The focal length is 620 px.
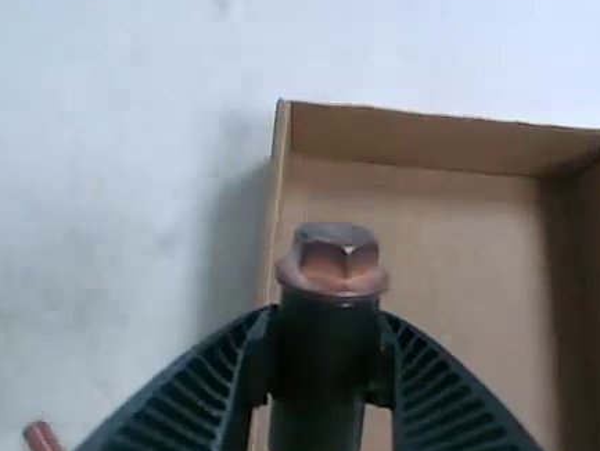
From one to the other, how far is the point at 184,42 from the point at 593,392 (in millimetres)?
242

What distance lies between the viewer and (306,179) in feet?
0.924

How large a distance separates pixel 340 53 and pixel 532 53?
10.0cm

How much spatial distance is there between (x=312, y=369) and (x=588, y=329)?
0.638 feet

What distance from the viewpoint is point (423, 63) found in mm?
307

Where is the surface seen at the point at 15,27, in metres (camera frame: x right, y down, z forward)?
(-0.131, -0.092, 0.299)

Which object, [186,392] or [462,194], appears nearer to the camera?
[186,392]

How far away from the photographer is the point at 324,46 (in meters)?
0.306

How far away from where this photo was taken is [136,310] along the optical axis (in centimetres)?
26.3

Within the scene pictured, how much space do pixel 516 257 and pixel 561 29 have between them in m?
0.130

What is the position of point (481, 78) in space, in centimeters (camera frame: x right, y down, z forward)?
(9.1, -7.3, 30.7)

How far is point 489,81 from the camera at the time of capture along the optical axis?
1.006ft

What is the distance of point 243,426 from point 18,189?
206 mm

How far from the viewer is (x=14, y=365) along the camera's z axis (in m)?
0.254

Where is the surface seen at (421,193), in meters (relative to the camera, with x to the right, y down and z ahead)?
(0.056, -0.015, 0.283)

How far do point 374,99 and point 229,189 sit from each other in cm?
8.3

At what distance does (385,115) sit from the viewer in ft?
0.805

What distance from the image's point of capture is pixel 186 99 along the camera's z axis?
292 mm

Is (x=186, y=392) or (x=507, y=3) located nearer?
(x=186, y=392)

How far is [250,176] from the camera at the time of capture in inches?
11.13
